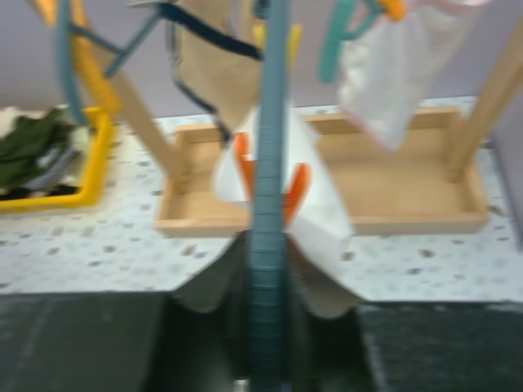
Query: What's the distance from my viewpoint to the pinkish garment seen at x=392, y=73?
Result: 0.306 m
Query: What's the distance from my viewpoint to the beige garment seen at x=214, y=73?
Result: 0.349 m
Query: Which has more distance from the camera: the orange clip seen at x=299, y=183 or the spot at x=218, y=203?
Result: the spot at x=218, y=203
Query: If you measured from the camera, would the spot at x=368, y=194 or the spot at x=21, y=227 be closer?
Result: the spot at x=368, y=194
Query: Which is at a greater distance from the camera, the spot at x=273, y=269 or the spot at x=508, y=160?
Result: the spot at x=508, y=160
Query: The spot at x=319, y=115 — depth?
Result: 0.657 m
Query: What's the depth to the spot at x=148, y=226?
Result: 0.660 m
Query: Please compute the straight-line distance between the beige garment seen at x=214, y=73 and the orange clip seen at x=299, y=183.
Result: 0.250 m
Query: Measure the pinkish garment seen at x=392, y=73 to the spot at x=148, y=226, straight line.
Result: 0.538 m
